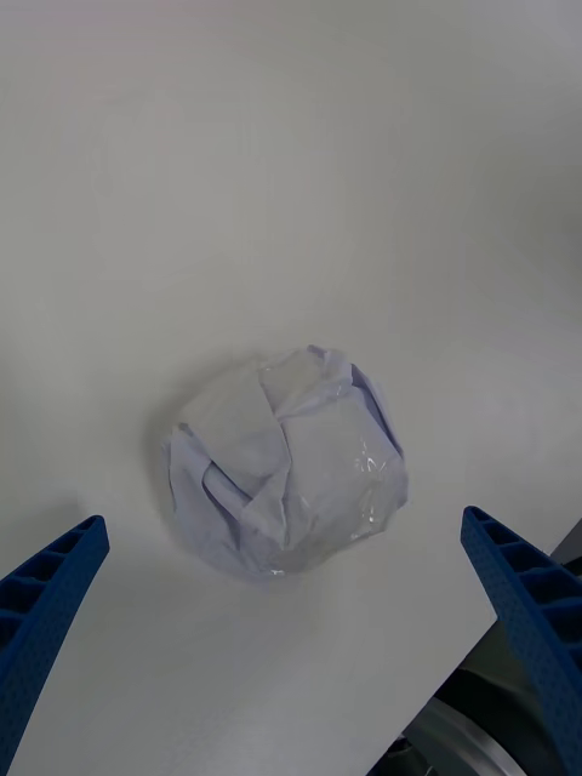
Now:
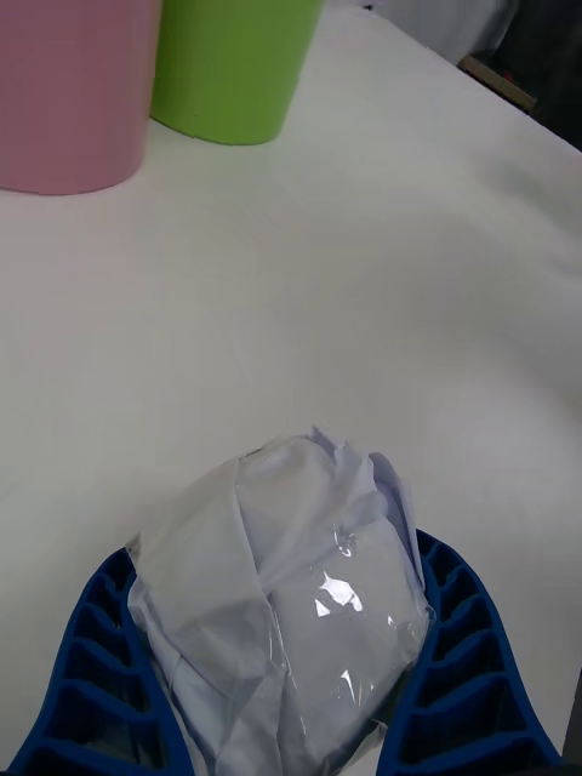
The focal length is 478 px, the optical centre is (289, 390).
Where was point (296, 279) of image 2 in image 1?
[387, 107]
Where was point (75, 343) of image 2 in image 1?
[127, 93]
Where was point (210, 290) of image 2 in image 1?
[289, 85]
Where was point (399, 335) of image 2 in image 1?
[478, 207]
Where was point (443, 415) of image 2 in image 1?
[493, 304]
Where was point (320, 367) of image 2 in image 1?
[382, 211]
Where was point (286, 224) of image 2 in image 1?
[397, 40]
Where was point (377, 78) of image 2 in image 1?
out of view
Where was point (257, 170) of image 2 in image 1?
out of view
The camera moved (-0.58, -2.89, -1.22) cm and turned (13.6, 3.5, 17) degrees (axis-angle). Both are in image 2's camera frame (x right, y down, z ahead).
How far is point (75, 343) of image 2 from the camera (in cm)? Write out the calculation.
Same point in image 1: (127, 93)
Lens distortion: small
Without the rotation = (127, 93) rotated by (-13.6, -3.5, -17) degrees = (53, 283)
Disparity in y = 283 - 343 = -60 px
Pixels from centre = 283 - 390 = -107 px
Depth = (focal length * move down - pixels from centre * move ahead) / disparity = (478 * (-2.89) - (-107) * (-1.22)) / (-60) = (-1381.42 - 130.54) / (-60) = -1511.96 / (-60) = 25.2 cm
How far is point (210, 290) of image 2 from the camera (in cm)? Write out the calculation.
Same point in image 1: (289, 85)
Lens distortion: small
Without the rotation = (289, 85) rotated by (-13.6, -3.5, -17) degrees = (197, 239)
Disparity in y = 239 - 290 = -51 px
Pixels from centre = 239 - 390 = -151 px
Depth = (focal length * move down - pixels from centre * move ahead) / disparity = (478 * (-2.89) - (-151) * (-1.22)) / (-51) = (-1381.42 - 184.22) / (-51) = -1565.64 / (-51) = 30.7 cm
